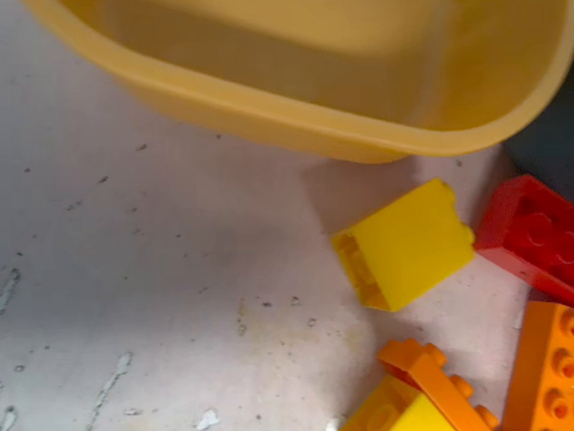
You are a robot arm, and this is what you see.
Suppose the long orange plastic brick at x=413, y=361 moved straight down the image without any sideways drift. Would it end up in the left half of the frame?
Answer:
no
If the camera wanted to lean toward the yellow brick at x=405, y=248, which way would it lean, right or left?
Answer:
right
